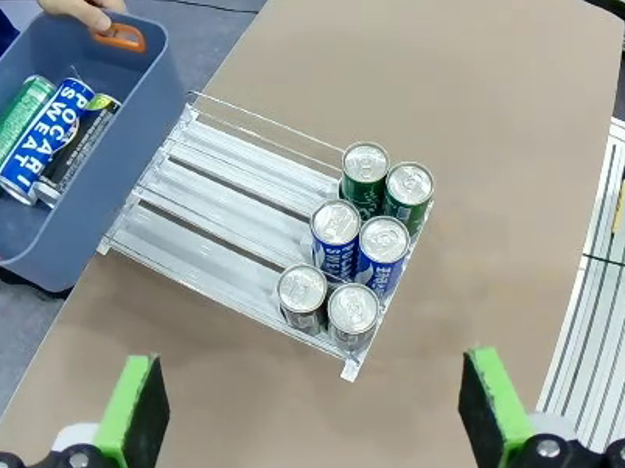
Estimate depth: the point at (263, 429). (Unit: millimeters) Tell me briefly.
The point at (263, 429) sits 629 millimeters from the camera.

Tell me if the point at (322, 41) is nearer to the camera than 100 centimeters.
Yes.

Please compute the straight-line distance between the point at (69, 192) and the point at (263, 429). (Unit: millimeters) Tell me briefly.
Between the point at (69, 192) and the point at (263, 429), the distance is 347 millimeters.

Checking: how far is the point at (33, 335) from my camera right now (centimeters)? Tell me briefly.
The point at (33, 335) sits 157.7 centimeters from the camera.

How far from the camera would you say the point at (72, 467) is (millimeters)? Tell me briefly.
The point at (72, 467) has a depth from the camera of 95 millimeters.

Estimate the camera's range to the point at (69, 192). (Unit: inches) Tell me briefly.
The camera is separated from the point at (69, 192) by 19.0 inches.

